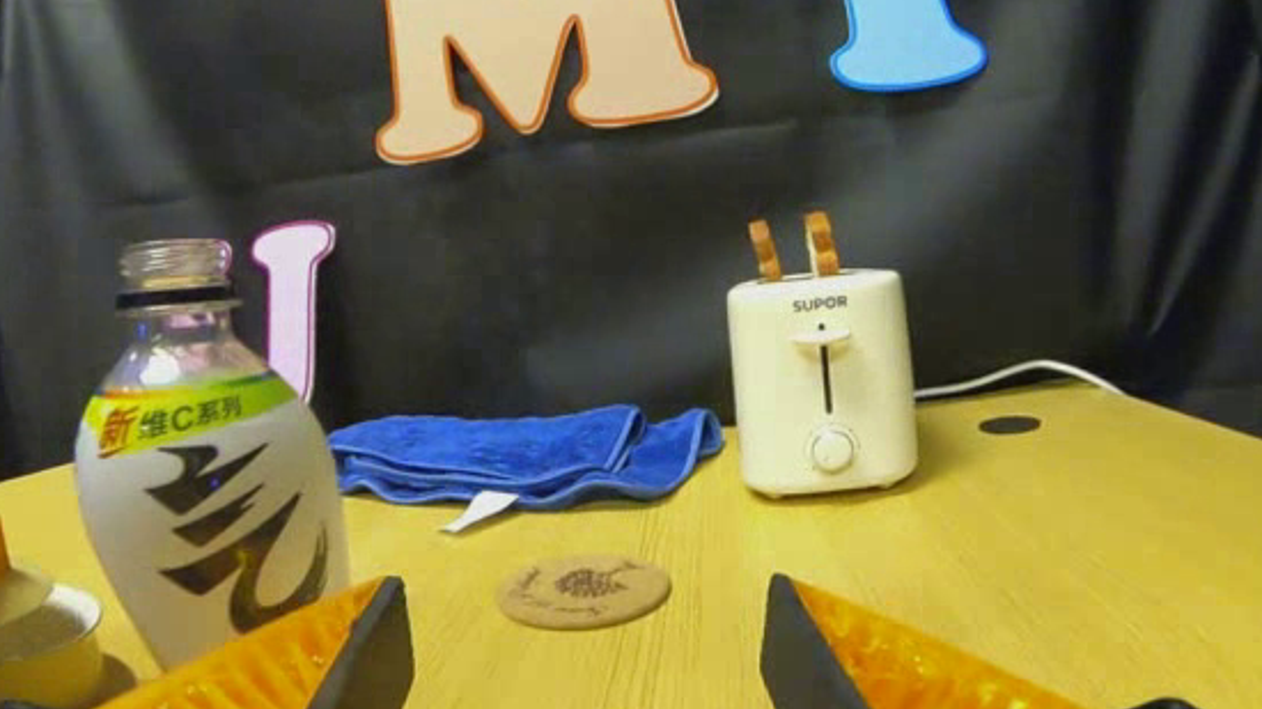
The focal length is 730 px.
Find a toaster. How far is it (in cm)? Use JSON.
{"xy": [822, 384], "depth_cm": 46.8}
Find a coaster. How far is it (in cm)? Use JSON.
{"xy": [583, 590], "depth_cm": 37.8}
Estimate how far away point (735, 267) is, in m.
0.74
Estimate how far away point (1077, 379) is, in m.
0.65
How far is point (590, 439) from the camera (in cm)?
64.4
